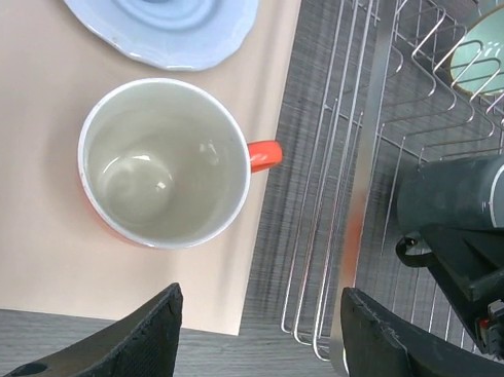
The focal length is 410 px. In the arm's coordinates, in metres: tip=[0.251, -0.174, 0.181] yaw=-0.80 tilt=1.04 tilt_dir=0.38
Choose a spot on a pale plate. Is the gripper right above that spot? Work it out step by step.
Pale plate: at (169, 35)
Where the gripper would land: (143, 282)
Error right in the image ≈ 0.010 m
Error up in the image ≈ 0.171 m
Image right, in the arm's axes = (cos(yaw), sin(yaw)) = (cos(-0.80), sin(-0.80)) = (0.697, -0.717)
Image up, in the arm's axes = (-sin(yaw), cos(yaw)) = (0.717, 0.697)
Move = error right * image right + error up * image up = 0.010 * (0.697, -0.717) + 0.171 * (0.717, 0.697) = (0.130, 0.112) m
Goal = tip + move = (0.251, -0.174) + (0.130, 0.112) = (0.381, -0.062) m
Length of the move = sqrt(0.130^2 + 0.112^2) = 0.172 m
Lined up (within 0.02 m)? 0.172 >= 0.02, so no
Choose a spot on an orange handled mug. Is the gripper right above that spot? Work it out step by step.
Orange handled mug: at (167, 161)
Where the gripper would land: (143, 282)
Error right in the image ≈ 0.013 m
Error up in the image ≈ 0.085 m
Image right, in the arm's axes = (cos(yaw), sin(yaw)) = (cos(-0.80), sin(-0.80)) = (0.697, -0.717)
Image up, in the arm's axes = (-sin(yaw), cos(yaw)) = (0.717, 0.697)
Move = error right * image right + error up * image up = 0.013 * (0.697, -0.717) + 0.085 * (0.717, 0.697) = (0.070, 0.050) m
Goal = tip + move = (0.251, -0.174) + (0.070, 0.050) = (0.321, -0.124) m
Length of the move = sqrt(0.070^2 + 0.050^2) = 0.086 m
Lined up (within 0.02 m)? 0.086 >= 0.02, so no
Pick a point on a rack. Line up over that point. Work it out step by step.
Rack: at (393, 115)
Where the gripper would land: (143, 282)
Error right in the image ≈ 0.260 m
Error up in the image ≈ 0.171 m
Image right, in the arm's axes = (cos(yaw), sin(yaw)) = (cos(-0.80), sin(-0.80)) = (0.697, -0.717)
Image up, in the arm's axes = (-sin(yaw), cos(yaw)) = (0.717, 0.697)
Move = error right * image right + error up * image up = 0.260 * (0.697, -0.717) + 0.171 * (0.717, 0.697) = (0.304, -0.067) m
Goal = tip + move = (0.251, -0.174) + (0.304, -0.067) = (0.555, -0.241) m
Length of the move = sqrt(0.304^2 + (-0.067)^2) = 0.311 m
Lined up before the move (within 0.02 m)? 0.311 >= 0.02, so no
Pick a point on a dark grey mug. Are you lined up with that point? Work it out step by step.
Dark grey mug: at (473, 192)
Where the gripper would land: (143, 282)
Error right in the image ≈ 0.237 m
Error up in the image ≈ 0.071 m
Image right, in the arm's axes = (cos(yaw), sin(yaw)) = (cos(-0.80), sin(-0.80)) = (0.697, -0.717)
Image up, in the arm's axes = (-sin(yaw), cos(yaw)) = (0.717, 0.697)
Move = error right * image right + error up * image up = 0.237 * (0.697, -0.717) + 0.071 * (0.717, 0.697) = (0.216, -0.120) m
Goal = tip + move = (0.251, -0.174) + (0.216, -0.120) = (0.467, -0.294) m
Length of the move = sqrt(0.216^2 + (-0.120)^2) = 0.247 m
Lined up (within 0.02 m)? 0.247 >= 0.02, so no
